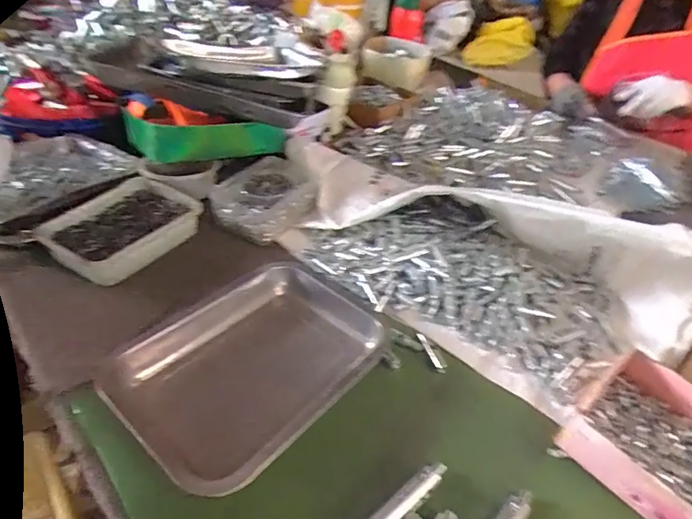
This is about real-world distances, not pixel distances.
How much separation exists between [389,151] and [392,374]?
563 mm

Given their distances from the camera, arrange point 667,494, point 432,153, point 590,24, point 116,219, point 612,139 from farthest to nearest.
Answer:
point 590,24
point 612,139
point 432,153
point 116,219
point 667,494

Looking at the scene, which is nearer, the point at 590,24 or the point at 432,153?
the point at 432,153

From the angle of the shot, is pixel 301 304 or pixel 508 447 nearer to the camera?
pixel 508 447

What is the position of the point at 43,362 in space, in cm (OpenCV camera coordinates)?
(-31.0, 10.6, 47.3)

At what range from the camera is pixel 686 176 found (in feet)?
3.133

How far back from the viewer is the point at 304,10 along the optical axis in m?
1.452

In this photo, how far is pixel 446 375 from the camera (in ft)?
1.641

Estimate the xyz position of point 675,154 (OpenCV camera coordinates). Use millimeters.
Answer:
(719, -229, 1005)

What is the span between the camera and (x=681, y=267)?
55.4 centimetres

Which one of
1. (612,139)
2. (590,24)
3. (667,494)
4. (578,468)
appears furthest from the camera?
(590,24)

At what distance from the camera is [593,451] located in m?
0.404

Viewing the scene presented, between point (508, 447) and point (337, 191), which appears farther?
point (337, 191)

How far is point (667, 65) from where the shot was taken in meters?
1.066

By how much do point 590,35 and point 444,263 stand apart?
1062mm

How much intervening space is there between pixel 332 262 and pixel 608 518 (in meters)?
0.400

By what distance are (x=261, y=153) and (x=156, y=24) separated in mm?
526

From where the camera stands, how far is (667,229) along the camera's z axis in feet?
1.532

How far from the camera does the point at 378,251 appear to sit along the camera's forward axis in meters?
0.618

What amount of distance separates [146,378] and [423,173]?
2.005 feet

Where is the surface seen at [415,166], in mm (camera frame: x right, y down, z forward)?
(133, -179, 886)

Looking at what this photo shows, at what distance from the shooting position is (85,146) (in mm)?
787

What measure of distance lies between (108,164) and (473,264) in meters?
0.611
